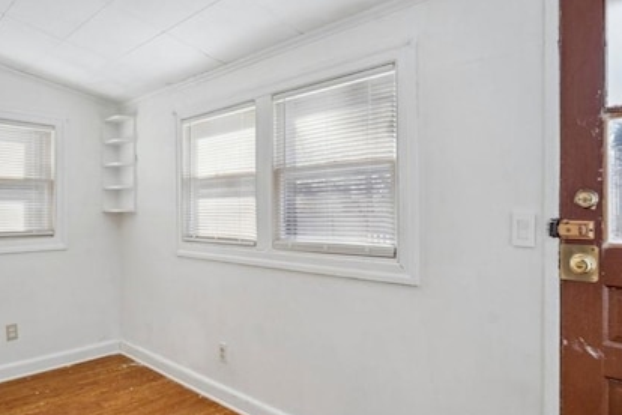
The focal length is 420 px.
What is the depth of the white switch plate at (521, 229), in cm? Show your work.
Opposite edges: (523, 210), (523, 247)
Physical size ≈ 14.4 cm
Size in the image = 247 - 210 = 37 px
Distance = focal length · physical size / size in the image = 420 · 14.4 / 37 = 163.5 cm
